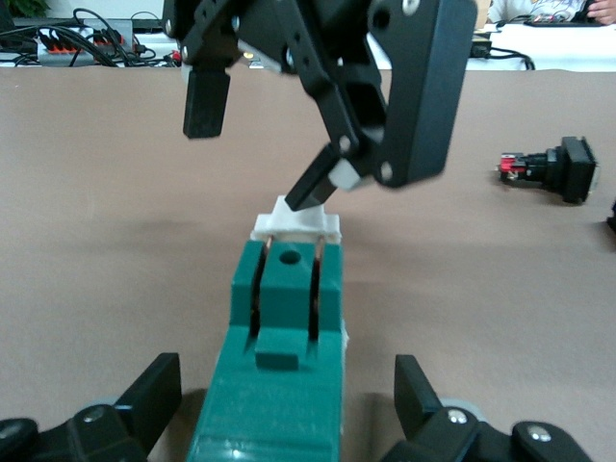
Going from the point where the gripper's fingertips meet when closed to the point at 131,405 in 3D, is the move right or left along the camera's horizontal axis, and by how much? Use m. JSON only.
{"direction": "left", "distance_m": 0.045}

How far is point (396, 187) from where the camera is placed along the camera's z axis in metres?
0.13

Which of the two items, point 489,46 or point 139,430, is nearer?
point 139,430

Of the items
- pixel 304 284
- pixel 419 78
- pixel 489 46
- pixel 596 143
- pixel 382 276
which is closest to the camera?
pixel 419 78

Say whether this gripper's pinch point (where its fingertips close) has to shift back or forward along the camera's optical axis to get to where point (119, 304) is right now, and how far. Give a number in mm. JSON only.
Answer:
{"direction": "forward", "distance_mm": 24}

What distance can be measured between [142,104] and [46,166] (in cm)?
17.3

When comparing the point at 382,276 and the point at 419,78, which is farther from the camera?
the point at 382,276

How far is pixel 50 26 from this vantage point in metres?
0.61

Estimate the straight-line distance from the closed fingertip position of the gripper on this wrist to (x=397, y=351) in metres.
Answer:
0.05

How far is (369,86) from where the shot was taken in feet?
0.47

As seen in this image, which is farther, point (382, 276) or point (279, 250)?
point (382, 276)

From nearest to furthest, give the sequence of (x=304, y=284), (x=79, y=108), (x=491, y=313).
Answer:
1. (x=304, y=284)
2. (x=491, y=313)
3. (x=79, y=108)

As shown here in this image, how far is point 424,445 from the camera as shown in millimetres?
91

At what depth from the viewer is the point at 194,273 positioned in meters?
0.21

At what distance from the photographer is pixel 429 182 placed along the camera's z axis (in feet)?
0.98

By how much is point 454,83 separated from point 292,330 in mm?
100

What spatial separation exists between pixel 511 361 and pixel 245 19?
18.8 cm

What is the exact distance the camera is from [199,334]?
0.17m

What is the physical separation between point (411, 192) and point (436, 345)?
14.1cm

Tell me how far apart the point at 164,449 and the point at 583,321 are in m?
0.20

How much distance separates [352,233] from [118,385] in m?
0.15

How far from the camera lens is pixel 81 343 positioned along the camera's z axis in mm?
169

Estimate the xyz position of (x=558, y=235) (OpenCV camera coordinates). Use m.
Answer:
(0.160, 0.000, 0.239)

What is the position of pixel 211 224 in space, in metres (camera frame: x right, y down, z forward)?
(-0.066, -0.007, 0.247)

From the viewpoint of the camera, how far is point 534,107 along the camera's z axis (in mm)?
454

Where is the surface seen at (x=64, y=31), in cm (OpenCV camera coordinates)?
(-39.9, -33.0, 59.9)

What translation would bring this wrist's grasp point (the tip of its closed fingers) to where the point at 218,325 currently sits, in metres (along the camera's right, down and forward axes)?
(-0.034, -0.019, 0.013)
